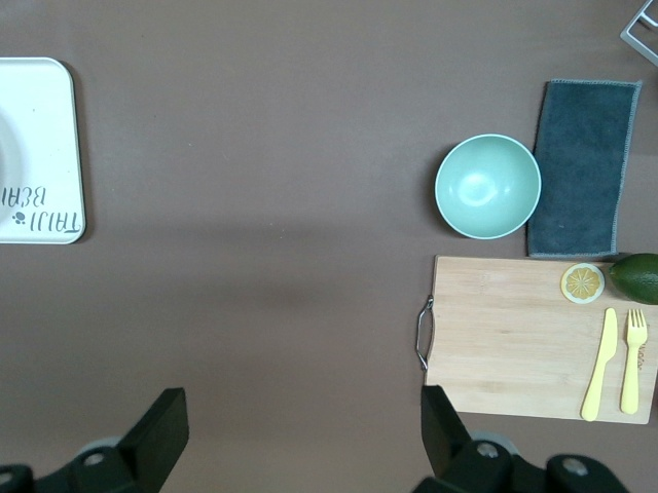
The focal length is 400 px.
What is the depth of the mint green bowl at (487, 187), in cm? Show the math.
Real size ≈ 13.2 cm
Opposite edges: (435, 186), (540, 186)
Size in pixels = 540 - 435 = 105 px
Distance = focal length · real size / size in pixels = 400 · 13.2 / 105 = 50.3 cm
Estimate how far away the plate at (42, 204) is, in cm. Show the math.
Real size ≈ 26.7 cm
Opposite edges: (42, 58), (42, 242)
Size in pixels = 242 - 58 = 184 px
Distance = focal length · real size / size in pixels = 400 · 26.7 / 184 = 58.0 cm
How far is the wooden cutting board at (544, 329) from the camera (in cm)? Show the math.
Real size ≈ 23.7 cm
Opposite edges: (538, 416), (549, 260)
Size in pixels = √((549 - 538)² + (416 - 260)²) = 156 px
Distance = focal length · real size / size in pixels = 400 · 23.7 / 156 = 60.8 cm
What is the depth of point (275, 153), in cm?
56.4
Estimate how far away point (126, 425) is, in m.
0.642
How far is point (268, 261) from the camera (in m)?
0.589
